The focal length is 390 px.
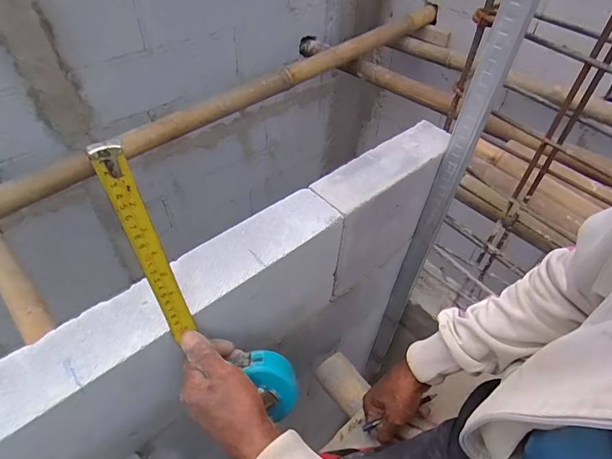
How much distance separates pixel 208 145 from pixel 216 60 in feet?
1.202

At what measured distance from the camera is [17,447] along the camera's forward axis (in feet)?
1.093

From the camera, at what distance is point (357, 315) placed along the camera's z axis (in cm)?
84.1

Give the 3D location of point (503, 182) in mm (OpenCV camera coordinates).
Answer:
(489, -116, 972)

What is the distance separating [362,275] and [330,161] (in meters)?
1.726

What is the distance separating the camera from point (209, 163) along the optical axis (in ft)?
5.792

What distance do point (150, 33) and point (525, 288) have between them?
1.302 meters

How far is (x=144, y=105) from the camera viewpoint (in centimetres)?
140.0

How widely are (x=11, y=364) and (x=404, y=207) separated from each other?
524mm

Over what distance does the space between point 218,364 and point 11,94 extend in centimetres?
117.9

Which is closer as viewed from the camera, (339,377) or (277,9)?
(339,377)

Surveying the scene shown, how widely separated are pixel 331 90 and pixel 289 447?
1829mm

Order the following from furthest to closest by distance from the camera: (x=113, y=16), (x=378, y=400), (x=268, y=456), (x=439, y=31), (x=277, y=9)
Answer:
(x=439, y=31)
(x=277, y=9)
(x=113, y=16)
(x=378, y=400)
(x=268, y=456)

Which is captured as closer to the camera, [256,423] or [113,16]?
[256,423]

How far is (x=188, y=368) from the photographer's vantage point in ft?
1.290

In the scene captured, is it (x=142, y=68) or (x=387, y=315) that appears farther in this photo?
(x=142, y=68)

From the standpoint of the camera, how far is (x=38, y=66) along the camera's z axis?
1.121m

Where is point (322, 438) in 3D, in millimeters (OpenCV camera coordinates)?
(49, 639, 1203)

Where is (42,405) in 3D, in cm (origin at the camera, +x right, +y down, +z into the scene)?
(-22.7, 15.1, 33.7)

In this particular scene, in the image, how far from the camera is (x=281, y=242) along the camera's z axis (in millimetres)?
464

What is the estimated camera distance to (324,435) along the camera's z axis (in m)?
1.208

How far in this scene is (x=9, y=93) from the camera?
112.0cm

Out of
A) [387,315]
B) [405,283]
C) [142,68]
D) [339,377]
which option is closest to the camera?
[339,377]
